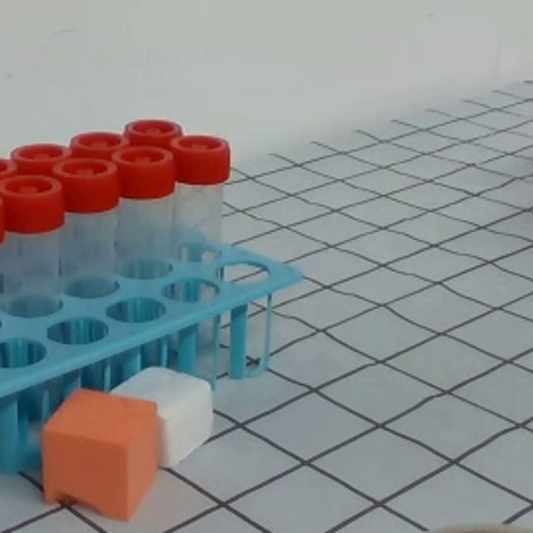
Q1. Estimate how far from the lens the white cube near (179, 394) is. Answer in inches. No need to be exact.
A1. 20 inches.

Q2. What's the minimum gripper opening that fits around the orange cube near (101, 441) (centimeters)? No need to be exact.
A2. 5 centimeters.

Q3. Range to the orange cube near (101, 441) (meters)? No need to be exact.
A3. 0.47 meters.

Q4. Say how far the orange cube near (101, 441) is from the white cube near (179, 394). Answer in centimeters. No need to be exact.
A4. 6 centimeters.

